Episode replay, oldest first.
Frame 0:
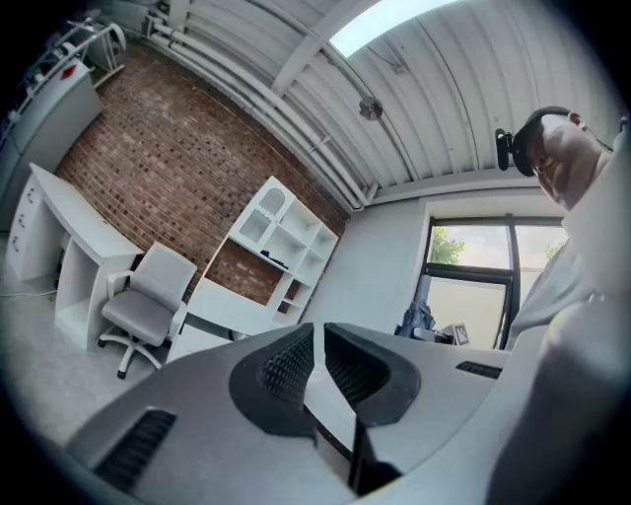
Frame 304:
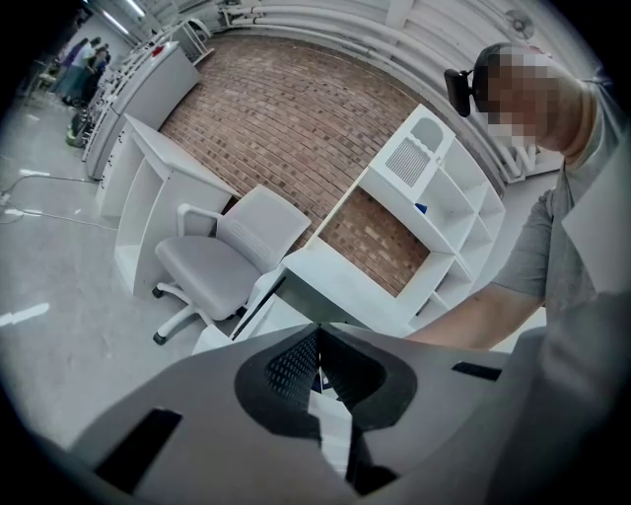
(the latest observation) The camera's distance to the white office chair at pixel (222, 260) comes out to 0.69 m.
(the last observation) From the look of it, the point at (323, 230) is 0.98 m from the camera.
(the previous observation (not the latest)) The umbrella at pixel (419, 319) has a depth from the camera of 0.29 m.
